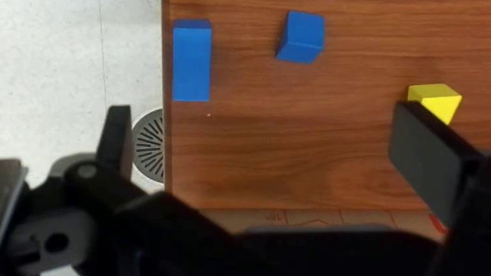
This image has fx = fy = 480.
Determine the physical width of the long blue block located at (192, 30). Use a full sentence.
The long blue block located at (192, 30) is roughly 0.027 meters across.
How long is the long blue block located at (192, 30) in actual size? Use a full sentence.
Judging from the image, the long blue block located at (192, 30) is about 0.062 meters long.
Range to the long blue block located at (192, 30)? Use a full sentence.
Relative to the camera, the long blue block located at (192, 30) sits at a depth of 0.349 meters.
